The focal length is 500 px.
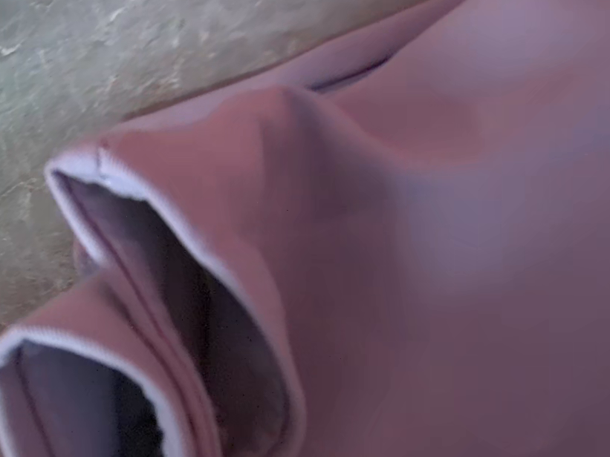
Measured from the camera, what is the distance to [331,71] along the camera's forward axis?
0.19m

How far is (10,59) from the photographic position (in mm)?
227

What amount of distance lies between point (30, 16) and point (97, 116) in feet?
0.21

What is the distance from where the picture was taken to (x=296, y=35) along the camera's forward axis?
197mm

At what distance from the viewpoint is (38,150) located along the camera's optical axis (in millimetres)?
216

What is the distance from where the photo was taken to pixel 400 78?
17.6cm

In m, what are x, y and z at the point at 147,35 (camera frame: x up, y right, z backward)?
(0.075, -0.066, -0.211)

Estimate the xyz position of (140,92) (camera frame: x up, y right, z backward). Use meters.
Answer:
(0.054, -0.069, -0.208)

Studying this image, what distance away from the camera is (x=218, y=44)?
204mm

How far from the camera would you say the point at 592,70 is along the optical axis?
0.16 metres

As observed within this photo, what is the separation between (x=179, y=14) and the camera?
0.687 ft

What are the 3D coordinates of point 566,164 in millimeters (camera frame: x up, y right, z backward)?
(13, 62, -154)

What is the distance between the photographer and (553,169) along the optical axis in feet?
0.51
